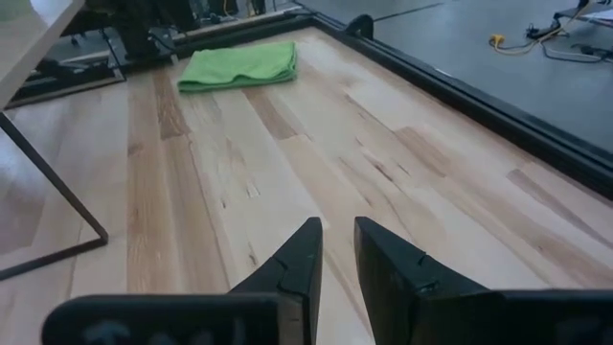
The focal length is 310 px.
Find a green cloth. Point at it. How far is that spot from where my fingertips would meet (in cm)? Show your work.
Where the fingertips would meet: at (337, 227), depth ≈ 10.9 cm
Green cloth: at (256, 65), depth ≈ 53.2 cm
Forward = object depth - fingertip depth = 53.2 - 10.9 = 42.3 cm
Right of the fingertips ≈ -9.8 cm
Down from the fingertips ≈ -20.4 cm
Total distance = √(forward² + right² + down²) = √(42.3² + (-9.8)² + (-20.4)²) = 48.0 cm
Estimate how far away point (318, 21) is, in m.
0.678
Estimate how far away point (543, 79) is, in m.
2.104
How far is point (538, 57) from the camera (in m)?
2.336
